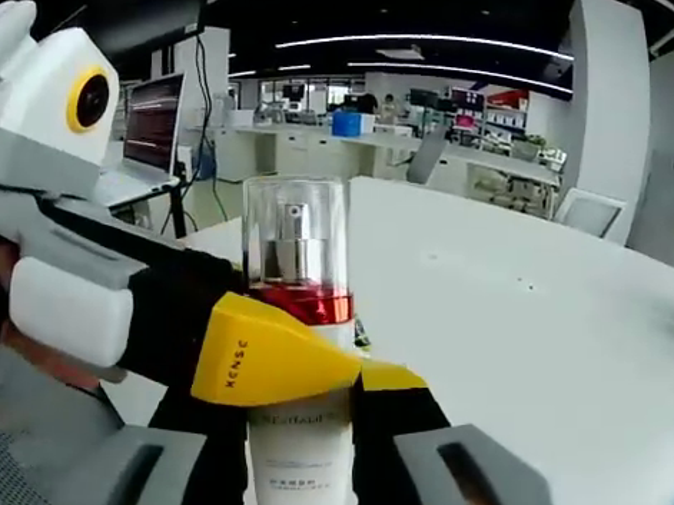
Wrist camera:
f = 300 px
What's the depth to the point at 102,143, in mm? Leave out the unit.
98
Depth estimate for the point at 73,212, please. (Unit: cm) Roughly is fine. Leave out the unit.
9
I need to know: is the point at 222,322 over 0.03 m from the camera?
Yes.
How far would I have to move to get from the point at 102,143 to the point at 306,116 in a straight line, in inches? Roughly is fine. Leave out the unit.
213
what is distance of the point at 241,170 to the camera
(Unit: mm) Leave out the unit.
3602
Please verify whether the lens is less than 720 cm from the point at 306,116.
Yes.
